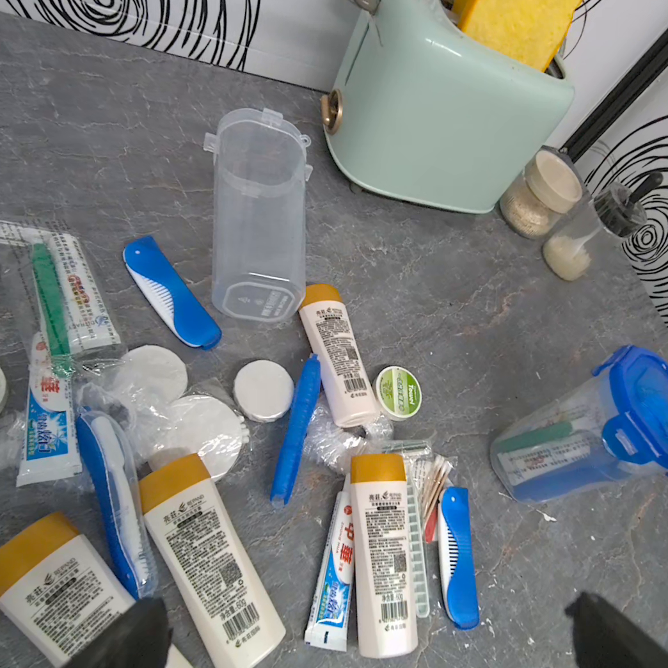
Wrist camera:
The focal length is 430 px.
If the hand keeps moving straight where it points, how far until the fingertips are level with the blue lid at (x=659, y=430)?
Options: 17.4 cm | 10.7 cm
17.4 cm
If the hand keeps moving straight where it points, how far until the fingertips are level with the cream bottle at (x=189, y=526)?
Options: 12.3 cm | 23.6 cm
12.3 cm
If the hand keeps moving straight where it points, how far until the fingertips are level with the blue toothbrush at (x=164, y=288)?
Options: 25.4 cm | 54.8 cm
25.4 cm
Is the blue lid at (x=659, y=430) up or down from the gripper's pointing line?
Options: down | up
down
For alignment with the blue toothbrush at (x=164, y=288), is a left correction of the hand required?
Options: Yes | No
Yes
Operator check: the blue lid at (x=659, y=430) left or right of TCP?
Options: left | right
right
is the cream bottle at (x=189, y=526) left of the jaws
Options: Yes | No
Yes
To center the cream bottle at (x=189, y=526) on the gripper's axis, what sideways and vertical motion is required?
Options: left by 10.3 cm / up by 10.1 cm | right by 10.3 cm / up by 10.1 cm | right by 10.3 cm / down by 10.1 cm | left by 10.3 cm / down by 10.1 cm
left by 10.3 cm / down by 10.1 cm
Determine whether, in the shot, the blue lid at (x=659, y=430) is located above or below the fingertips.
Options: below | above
above
